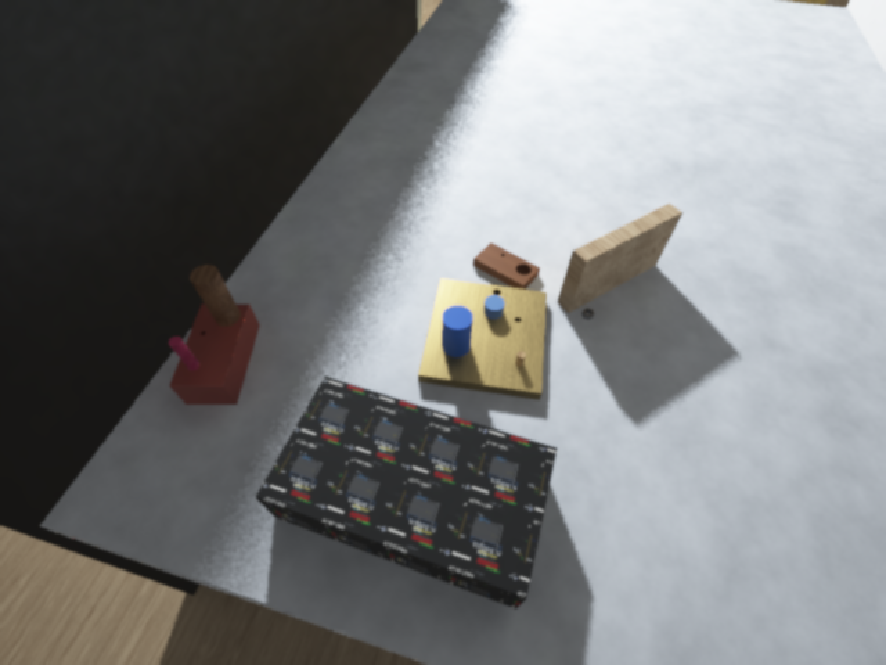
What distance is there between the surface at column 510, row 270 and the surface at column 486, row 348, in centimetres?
13cm
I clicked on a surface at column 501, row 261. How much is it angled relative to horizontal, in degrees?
0 deg
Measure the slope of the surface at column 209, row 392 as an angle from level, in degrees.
89 deg
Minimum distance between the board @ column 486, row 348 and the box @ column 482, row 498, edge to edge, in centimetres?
6cm
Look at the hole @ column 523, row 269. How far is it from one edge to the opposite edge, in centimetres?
2cm
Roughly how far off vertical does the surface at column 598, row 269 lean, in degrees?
0 deg
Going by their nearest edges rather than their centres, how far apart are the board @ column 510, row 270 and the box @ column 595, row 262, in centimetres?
4cm
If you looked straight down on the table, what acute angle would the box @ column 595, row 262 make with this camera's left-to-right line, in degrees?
33 deg
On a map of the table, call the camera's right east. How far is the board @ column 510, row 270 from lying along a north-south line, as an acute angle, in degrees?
52 deg
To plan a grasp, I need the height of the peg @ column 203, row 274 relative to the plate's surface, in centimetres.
7cm
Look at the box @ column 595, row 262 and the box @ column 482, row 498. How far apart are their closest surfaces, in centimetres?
21cm
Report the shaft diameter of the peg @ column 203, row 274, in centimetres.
3cm
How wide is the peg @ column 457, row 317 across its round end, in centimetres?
3cm
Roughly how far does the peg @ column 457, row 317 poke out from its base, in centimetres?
5cm
